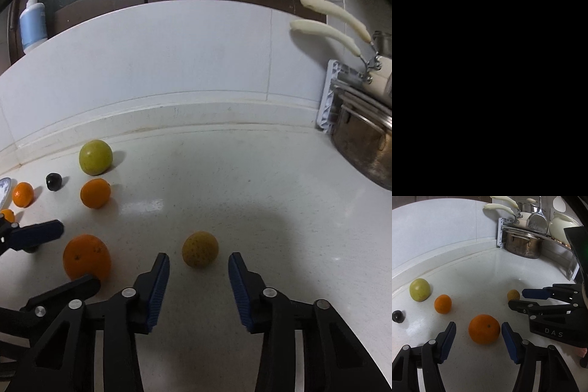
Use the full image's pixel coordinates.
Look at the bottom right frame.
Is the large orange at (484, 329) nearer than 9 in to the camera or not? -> yes
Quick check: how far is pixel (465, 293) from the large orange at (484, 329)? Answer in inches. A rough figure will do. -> approximately 4 in
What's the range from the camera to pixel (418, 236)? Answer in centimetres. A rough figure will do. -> approximately 18 cm
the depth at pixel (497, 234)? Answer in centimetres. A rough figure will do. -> approximately 43 cm
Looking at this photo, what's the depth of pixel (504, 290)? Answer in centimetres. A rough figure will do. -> approximately 21 cm
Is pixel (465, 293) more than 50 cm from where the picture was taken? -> no
